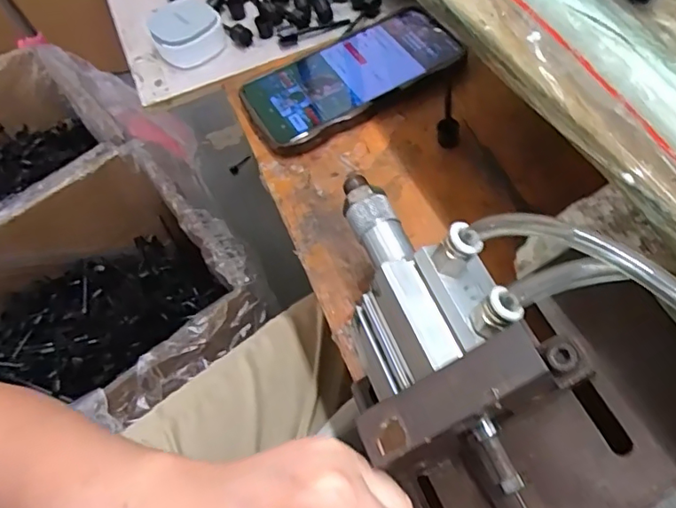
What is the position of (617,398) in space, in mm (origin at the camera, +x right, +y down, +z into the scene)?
(120, 62, 229)

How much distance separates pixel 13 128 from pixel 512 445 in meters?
1.024

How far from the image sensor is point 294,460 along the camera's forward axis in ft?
0.634

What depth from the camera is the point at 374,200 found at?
26.9 cm

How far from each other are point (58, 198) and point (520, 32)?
0.714 metres

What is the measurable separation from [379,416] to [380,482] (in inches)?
0.94

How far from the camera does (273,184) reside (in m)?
0.381

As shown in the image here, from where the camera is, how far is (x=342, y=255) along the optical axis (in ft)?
1.121

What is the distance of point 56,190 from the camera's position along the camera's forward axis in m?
0.765

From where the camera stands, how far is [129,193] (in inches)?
32.91

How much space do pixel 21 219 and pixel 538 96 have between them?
2.430 ft

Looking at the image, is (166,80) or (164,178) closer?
(166,80)

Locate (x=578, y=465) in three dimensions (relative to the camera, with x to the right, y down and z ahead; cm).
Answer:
(10.1, 8.9, 22.7)

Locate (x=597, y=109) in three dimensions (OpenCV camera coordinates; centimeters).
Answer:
(9.7, -5.4, 19.4)

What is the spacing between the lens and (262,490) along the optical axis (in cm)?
18.7

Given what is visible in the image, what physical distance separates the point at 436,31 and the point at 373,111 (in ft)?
0.283

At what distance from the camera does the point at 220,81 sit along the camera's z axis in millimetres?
448

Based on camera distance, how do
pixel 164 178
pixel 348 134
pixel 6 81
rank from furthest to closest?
pixel 6 81 → pixel 164 178 → pixel 348 134

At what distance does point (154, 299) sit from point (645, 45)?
2.580 feet

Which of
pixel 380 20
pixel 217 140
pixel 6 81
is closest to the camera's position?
pixel 380 20

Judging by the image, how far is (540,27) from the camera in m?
0.215

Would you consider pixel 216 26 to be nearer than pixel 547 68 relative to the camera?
No
